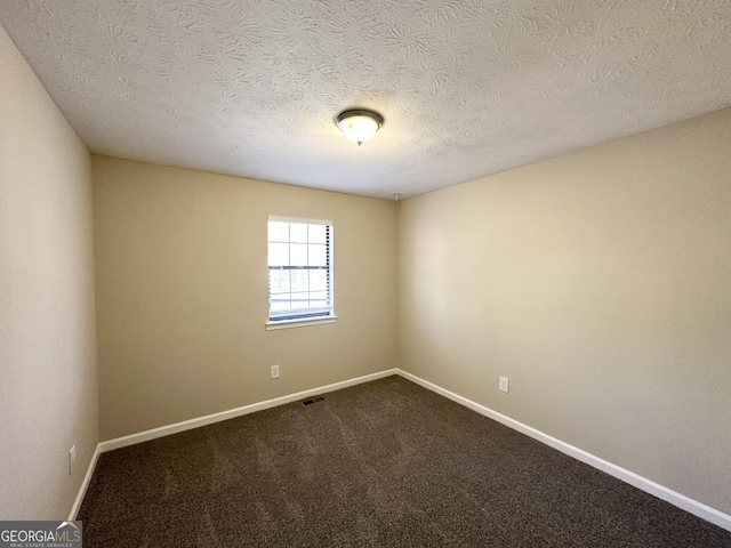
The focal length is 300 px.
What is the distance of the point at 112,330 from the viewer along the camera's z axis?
241cm

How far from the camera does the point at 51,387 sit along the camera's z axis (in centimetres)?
148

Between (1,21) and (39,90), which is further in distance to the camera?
(39,90)

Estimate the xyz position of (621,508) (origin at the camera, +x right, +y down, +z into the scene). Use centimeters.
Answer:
(156, 143, 182)

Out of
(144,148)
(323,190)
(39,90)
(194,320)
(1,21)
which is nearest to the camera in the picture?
(1,21)

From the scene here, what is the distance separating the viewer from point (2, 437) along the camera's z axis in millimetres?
1048

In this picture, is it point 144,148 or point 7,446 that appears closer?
point 7,446

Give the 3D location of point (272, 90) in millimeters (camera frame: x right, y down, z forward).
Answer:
(-465, -916, 1491)

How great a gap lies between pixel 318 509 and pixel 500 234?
2.59 meters

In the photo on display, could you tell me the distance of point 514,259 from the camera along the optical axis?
272 cm

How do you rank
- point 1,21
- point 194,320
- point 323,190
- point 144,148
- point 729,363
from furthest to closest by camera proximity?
point 323,190 > point 194,320 > point 144,148 > point 729,363 > point 1,21

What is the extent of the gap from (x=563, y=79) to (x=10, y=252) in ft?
8.12

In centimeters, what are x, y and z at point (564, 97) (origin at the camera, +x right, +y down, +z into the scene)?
(105, -93, 157)

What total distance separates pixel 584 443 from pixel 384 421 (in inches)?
62.5

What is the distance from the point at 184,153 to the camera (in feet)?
7.56

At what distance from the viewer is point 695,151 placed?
1763 millimetres

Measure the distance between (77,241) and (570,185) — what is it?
3.53 meters

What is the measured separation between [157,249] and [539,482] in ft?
11.3

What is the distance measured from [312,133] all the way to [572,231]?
6.82 feet

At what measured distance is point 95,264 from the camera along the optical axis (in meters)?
2.33

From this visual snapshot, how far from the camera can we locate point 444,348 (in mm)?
3412

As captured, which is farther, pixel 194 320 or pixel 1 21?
pixel 194 320

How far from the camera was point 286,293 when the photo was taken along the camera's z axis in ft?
10.9
